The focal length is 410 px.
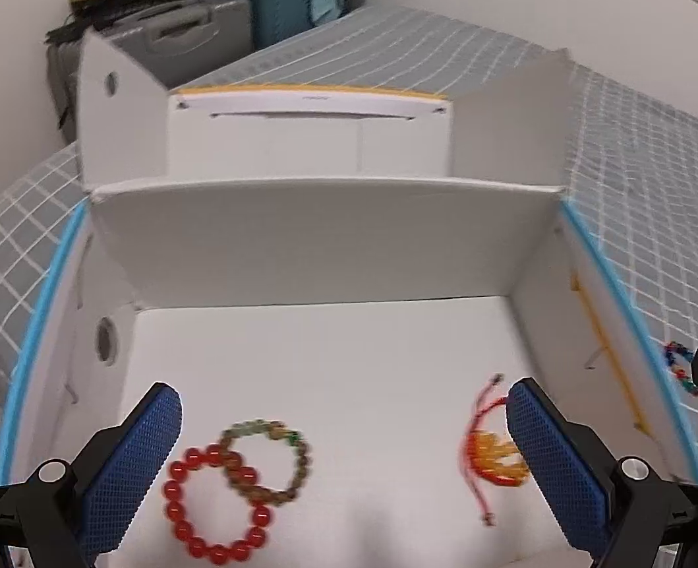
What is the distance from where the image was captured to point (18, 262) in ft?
1.03

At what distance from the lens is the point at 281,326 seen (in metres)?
0.31

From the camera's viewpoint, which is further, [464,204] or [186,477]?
[464,204]

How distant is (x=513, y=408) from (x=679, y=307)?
1.489 ft

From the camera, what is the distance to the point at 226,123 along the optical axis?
1.386 ft

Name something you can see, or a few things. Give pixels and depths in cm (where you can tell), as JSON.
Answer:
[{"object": "red bead bracelet", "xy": [213, 506]}, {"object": "brown-green bead bracelet", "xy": [270, 457]}, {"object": "white cardboard box", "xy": [318, 233], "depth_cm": 26.9}]

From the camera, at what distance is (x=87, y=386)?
0.20 metres

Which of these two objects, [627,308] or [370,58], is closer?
[627,308]

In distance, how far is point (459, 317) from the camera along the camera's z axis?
32.9 cm

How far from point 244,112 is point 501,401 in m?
0.39

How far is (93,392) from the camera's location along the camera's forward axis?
210mm

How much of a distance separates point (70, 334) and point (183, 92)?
340 mm

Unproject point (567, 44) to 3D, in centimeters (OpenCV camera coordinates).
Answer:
(64.3, -69.3, 90.5)

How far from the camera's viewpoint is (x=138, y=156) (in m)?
0.31

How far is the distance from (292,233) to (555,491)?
0.22 meters

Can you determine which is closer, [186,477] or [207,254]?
[186,477]

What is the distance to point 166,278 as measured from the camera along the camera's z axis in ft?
0.92

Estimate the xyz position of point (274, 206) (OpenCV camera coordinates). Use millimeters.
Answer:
(-46, -49, 248)
